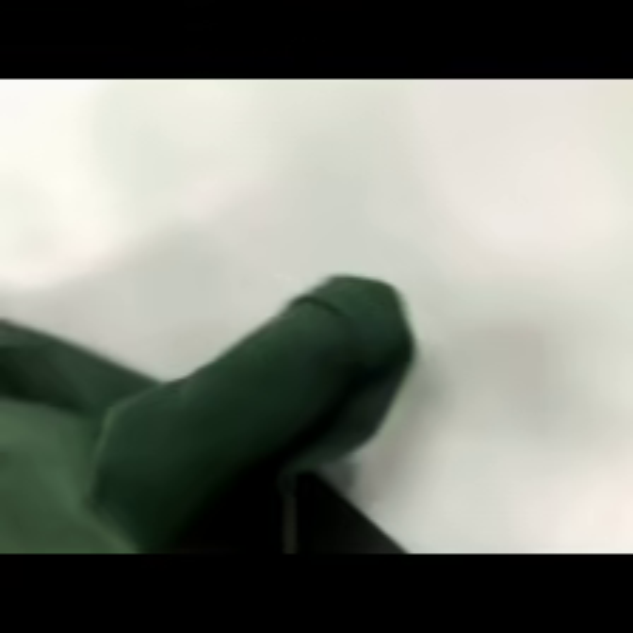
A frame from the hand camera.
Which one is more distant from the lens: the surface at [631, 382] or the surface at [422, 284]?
The surface at [422, 284]
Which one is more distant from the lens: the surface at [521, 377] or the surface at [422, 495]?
The surface at [422, 495]
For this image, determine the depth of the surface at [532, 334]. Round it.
Around 0.16 m
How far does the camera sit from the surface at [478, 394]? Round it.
Around 0.17 m
